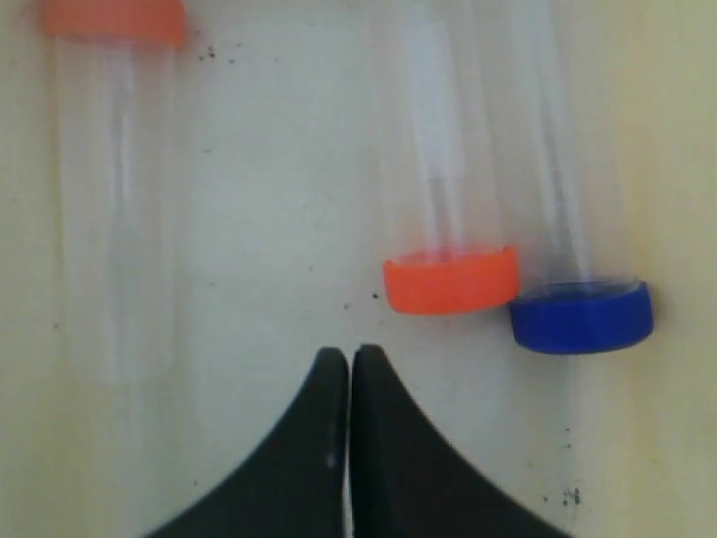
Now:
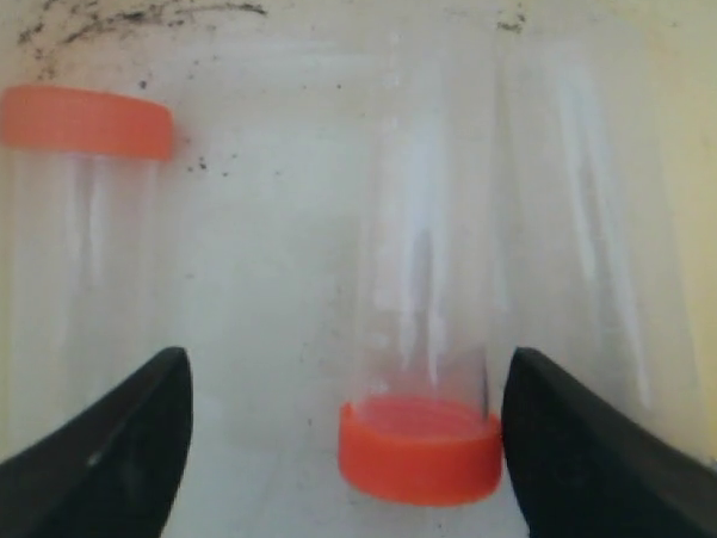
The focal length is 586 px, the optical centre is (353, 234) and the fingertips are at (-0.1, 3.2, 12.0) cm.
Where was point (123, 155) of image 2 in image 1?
[147, 40]
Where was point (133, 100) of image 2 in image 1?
out of view
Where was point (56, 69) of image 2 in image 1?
out of view
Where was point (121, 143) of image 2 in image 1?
[144, 29]
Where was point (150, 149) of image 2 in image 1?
[169, 35]
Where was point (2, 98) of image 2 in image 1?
out of view
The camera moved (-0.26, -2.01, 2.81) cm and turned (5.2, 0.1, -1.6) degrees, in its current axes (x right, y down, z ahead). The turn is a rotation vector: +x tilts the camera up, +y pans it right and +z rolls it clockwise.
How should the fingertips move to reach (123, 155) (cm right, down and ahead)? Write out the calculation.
Match in image 1: (147, 40)
Lens distortion: small
Without the rotation = (147, 40) rotated by (-5.2, -0.1, 1.6) degrees = (156, 92)
Shift in y = 92 - 155 = -63 px
Pixels from centre = 92 - 234 = -142 px
Depth = (focal length * move down - pixels from centre * move ahead) / shift = (586 * (-2.01) - (-142) * 2.81) / (-63) = (-1177.86 - (-399.02)) / (-63) = -778.84 / (-63) = 12.4 cm
Right of the camera = (x - centre x) * depth / focal length = (123 - 353) * 12.4 / 586 = -4.9 cm
Down from the camera = (y - centre y) * depth / focal length = (155 - 234) * 12.4 / 586 = -1.7 cm
Offset = (right, down, depth) - fingertips = (-4.9, -1.7, 12.4) - (-0.1, 3.2, 12.0) = (-4.8, -4.9, 0.4) cm
Between the fingers? no
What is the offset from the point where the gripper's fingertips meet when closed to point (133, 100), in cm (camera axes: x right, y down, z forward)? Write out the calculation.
Match in image 1: out of view, so can't triangulate
Depth by eye ≈ 12.3 cm
Right of the camera = (x - centre x) * depth / focal length = (133 - 353) * 12.3 / 586 = -4.6 cm
Down from the camera = (y - centre y) * depth / focal length = (100 - 234) * 12.3 / 586 = -2.8 cm
Offset = (right, down, depth) - fingertips = (-4.6, -2.8, 12.3) - (-0.1, 3.2, 12.0) = (-4.5, -6.0, 0.3) cm
Between the fingers? no
